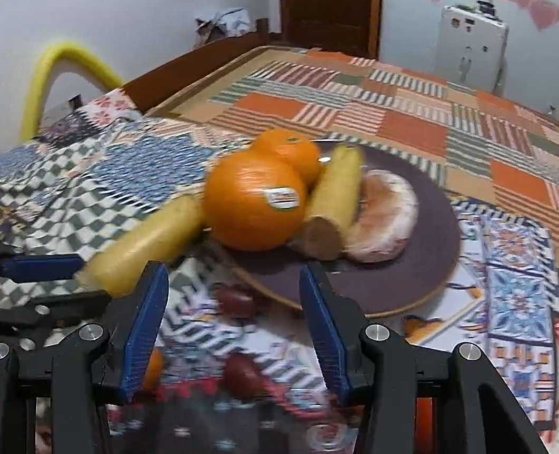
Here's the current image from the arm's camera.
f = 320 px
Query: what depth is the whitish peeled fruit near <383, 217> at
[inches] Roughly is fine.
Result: 9 in
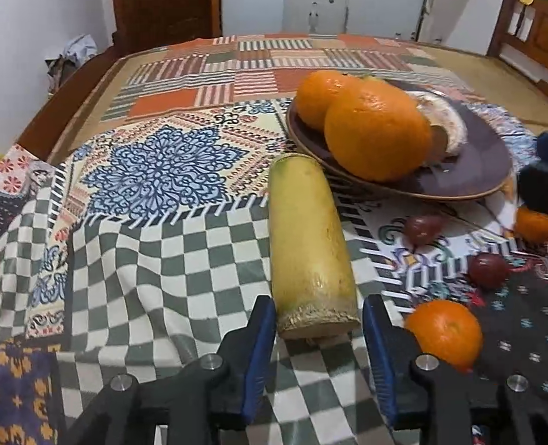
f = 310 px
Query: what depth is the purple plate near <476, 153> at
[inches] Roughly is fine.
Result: 9 in
